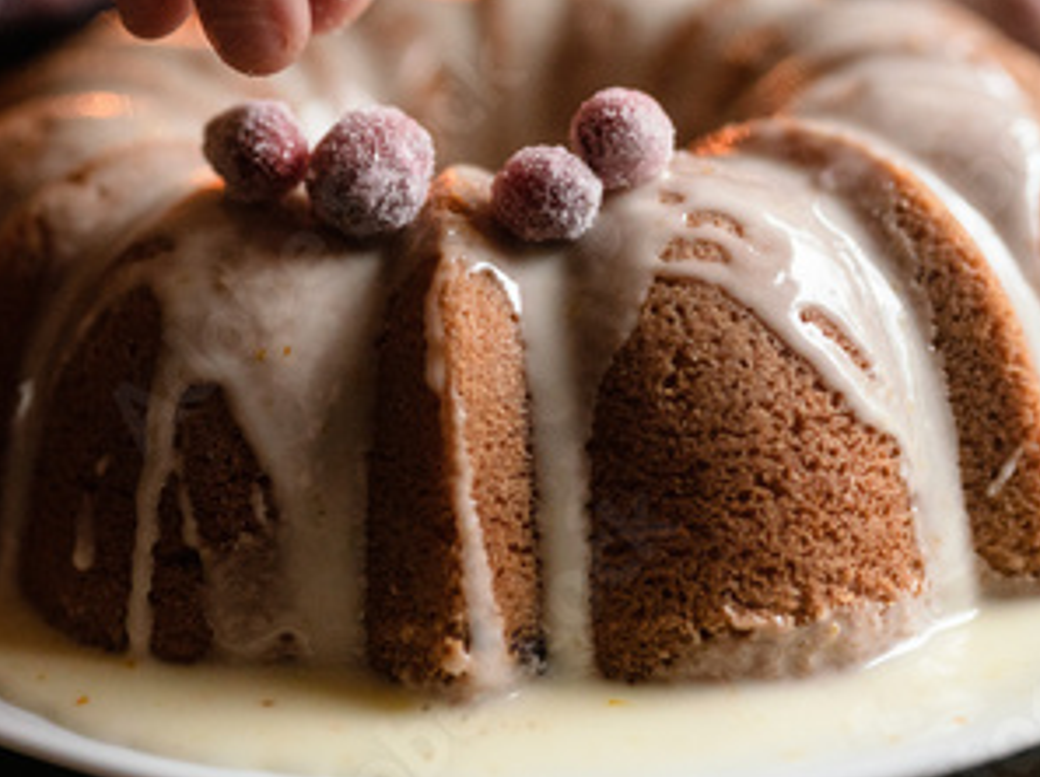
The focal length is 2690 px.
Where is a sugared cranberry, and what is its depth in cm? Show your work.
Location: (372, 173)
Edge pixels: (330, 225), (411, 120)
Size in pixels = √((411 − 330)² + (225 − 120)²) = 133 px
Actual size ≈ 2.2 cm
Distance = focal length × actual size ÷ size in pixels = 2690 × 2.2 ÷ 133 = 44.5 cm
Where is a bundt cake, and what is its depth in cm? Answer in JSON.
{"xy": [534, 383], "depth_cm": 44.5}
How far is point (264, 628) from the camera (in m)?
0.448
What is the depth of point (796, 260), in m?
0.449
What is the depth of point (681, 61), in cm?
57.6
